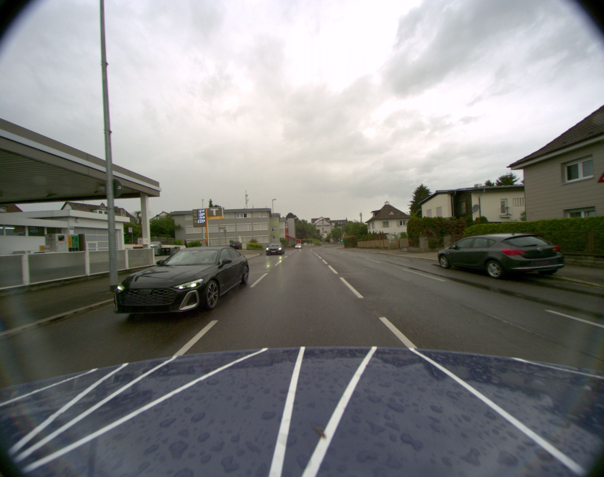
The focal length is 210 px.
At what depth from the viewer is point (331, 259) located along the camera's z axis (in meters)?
17.0

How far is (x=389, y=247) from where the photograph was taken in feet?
84.6

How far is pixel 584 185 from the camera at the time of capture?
1195 cm

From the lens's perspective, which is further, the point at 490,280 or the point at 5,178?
the point at 5,178

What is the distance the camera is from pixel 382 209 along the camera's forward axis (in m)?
49.6

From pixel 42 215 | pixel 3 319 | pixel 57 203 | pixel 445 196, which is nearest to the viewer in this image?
pixel 3 319

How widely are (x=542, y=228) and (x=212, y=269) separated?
13.6 meters

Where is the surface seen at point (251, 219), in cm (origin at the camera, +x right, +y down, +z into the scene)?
(-1304, -531, 5326)

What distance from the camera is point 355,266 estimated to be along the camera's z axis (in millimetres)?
12419

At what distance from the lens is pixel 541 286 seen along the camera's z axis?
6.47m

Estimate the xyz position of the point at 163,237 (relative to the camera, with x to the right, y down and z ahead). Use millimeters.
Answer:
(-28525, -699, 43425)

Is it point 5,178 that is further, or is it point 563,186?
point 563,186

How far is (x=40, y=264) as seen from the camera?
23.5 ft

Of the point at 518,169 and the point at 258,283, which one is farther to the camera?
the point at 518,169

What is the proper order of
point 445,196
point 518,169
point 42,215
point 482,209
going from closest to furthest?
point 518,169, point 42,215, point 482,209, point 445,196

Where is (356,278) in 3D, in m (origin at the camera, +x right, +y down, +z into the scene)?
(2.18, 1.56, 8.71)

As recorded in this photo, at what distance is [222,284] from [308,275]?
4747 millimetres

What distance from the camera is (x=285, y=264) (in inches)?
564

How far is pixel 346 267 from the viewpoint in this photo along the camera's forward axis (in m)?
12.2

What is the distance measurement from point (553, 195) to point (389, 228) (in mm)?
34116

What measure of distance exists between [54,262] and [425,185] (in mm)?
82220

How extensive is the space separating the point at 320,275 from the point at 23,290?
10075 millimetres

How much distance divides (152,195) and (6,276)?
7.13m
